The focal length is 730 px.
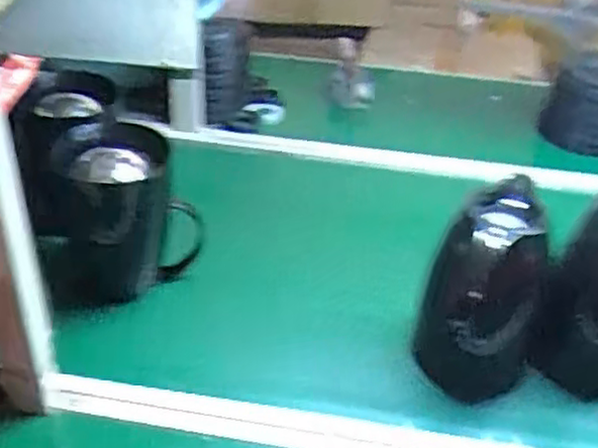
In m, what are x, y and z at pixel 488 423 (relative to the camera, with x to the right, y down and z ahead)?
(0.194, 0.205, 0.758)

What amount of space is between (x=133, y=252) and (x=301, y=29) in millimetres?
1000

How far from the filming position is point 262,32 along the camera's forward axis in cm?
159.8

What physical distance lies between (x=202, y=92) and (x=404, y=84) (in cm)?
33.9

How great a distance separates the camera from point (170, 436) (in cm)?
70.3

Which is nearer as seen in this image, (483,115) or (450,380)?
(450,380)

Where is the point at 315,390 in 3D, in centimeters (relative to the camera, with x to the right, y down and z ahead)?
(1.8, 18.1, 79.4)

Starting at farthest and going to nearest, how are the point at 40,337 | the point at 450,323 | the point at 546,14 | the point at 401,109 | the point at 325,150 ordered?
the point at 546,14, the point at 401,109, the point at 325,150, the point at 450,323, the point at 40,337

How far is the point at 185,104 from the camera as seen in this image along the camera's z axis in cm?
111.8

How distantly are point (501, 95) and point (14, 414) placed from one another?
35.99 inches

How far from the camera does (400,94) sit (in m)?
1.21

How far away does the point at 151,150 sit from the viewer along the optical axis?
809mm

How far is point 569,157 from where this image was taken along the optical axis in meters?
1.25

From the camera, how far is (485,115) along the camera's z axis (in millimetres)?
1258

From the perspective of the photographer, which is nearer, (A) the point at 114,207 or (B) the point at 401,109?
(A) the point at 114,207

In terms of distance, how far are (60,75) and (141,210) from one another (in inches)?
8.90

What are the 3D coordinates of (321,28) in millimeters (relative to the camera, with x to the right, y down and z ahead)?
(52, -451, 1688)

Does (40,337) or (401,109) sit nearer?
(40,337)

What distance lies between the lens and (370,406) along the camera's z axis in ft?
2.54

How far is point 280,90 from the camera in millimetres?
1166

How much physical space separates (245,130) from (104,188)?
1.512 ft

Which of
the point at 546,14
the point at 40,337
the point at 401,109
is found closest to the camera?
the point at 40,337

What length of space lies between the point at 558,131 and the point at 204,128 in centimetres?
59.2
